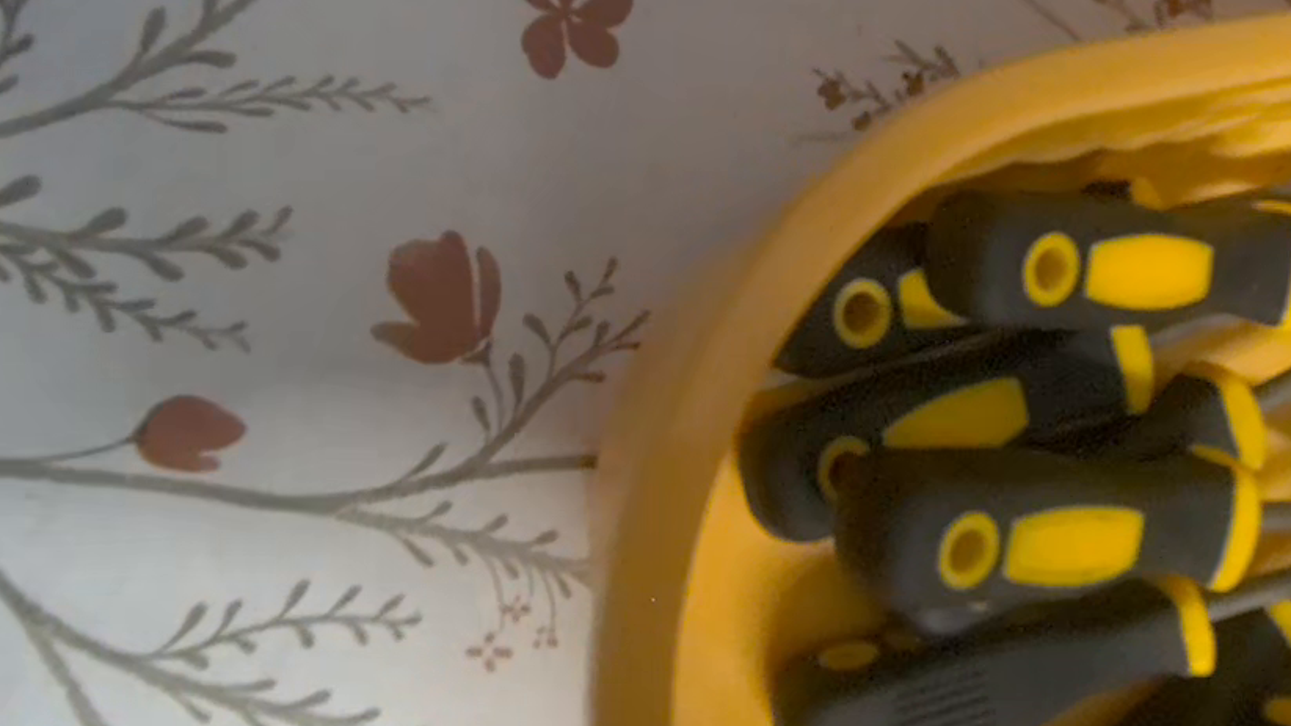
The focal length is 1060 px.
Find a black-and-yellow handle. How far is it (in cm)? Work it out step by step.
Position in the image: (1015, 386)
Opposite edges: (747, 494), (1144, 335)
Apparent size = √((1144 - 747)² + (494 - 335)²) = 428 px
Real size ≈ 5.3 cm
Distance from the camera = focal length × real size / apparent size = 1060 × 5.3 / 428 = 13.1 cm
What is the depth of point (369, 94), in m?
0.131
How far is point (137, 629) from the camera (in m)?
0.122
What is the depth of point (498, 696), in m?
0.134
